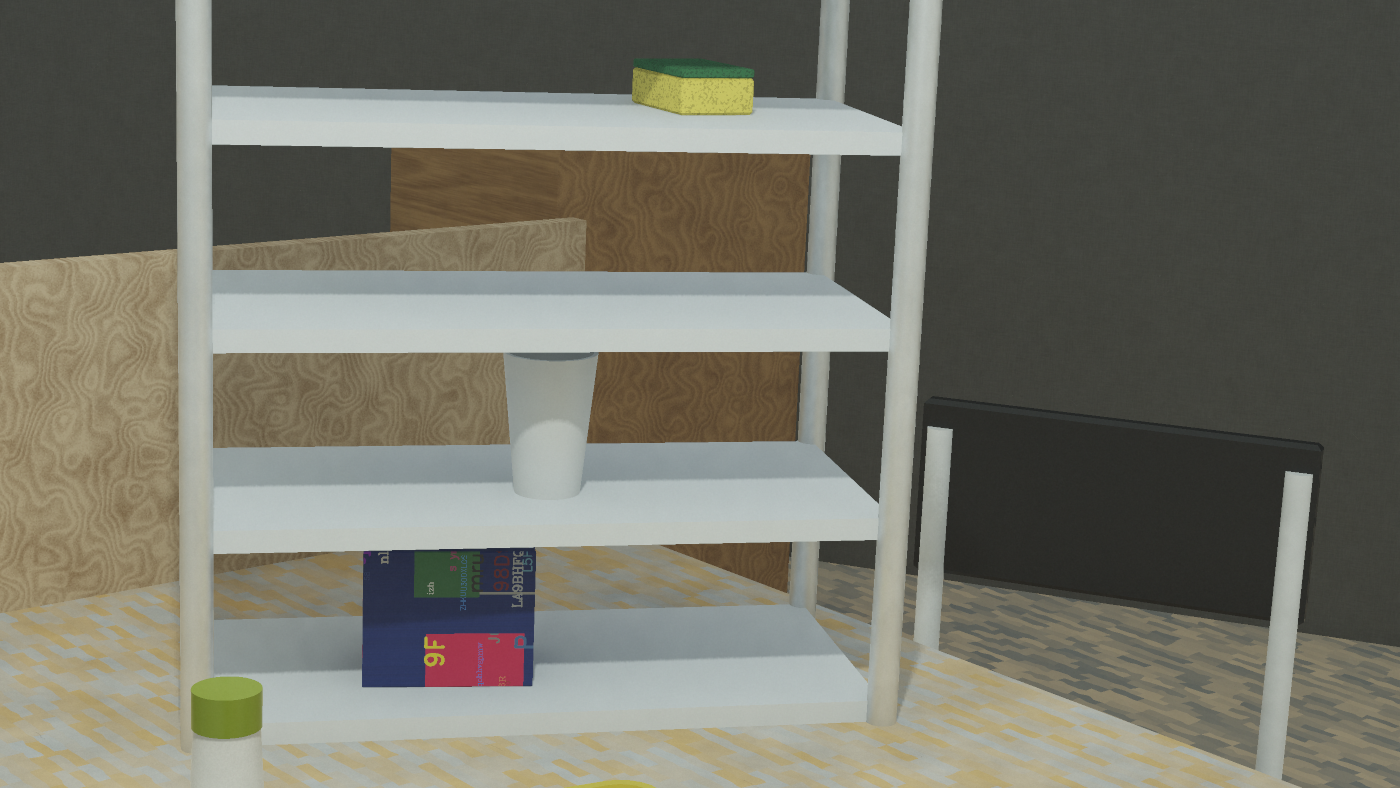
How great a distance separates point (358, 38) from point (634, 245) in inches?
62.88

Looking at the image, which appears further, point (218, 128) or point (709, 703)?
point (709, 703)

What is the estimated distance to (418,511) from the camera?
1.568m

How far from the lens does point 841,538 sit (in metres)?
1.597

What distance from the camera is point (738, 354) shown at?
3.829 meters

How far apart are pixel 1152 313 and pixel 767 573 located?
1.038 metres

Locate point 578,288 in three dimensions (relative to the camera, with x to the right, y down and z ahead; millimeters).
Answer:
(-87, -76, 1671)

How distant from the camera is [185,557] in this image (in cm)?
149.4

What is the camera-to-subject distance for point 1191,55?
4385mm

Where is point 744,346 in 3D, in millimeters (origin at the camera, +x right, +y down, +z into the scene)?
(30, -32, 1551)

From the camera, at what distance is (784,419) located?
392.8 cm

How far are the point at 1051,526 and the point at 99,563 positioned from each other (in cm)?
107.5

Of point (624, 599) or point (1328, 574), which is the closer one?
point (624, 599)

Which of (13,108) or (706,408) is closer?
(706,408)

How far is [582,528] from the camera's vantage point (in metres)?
1.556

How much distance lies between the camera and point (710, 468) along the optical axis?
171.4 cm

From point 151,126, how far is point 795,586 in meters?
3.724
